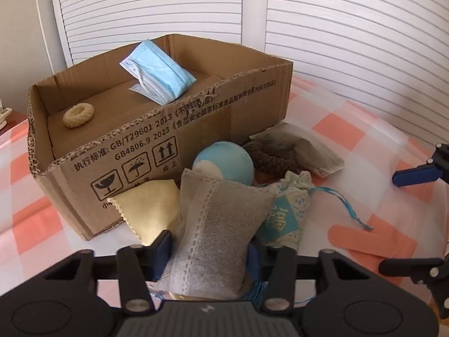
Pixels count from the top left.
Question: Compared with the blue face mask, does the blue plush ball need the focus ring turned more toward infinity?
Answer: No

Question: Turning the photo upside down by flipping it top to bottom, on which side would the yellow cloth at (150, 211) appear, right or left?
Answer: Left

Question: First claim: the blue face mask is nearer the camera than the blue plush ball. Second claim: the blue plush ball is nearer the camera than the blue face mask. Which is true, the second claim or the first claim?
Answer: The second claim

